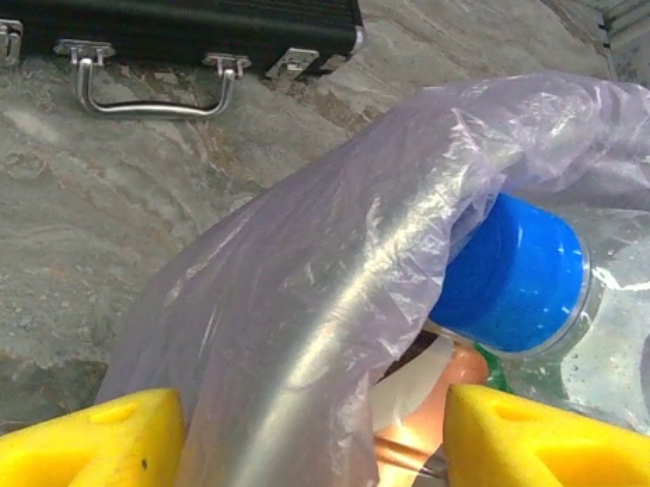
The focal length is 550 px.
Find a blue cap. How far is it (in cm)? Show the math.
Location: (513, 287)
Edge pixels: (482, 344), (548, 213)
Apparent span = √((548 − 482)² + (344 − 213)²) = 147 px
Real span ≈ 2.8 cm
Distance = focal length × real span ÷ apparent span = 550 × 2.8 ÷ 147 = 10.5 cm
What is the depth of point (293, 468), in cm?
7.3
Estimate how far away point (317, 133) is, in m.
0.44
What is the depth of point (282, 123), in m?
0.43
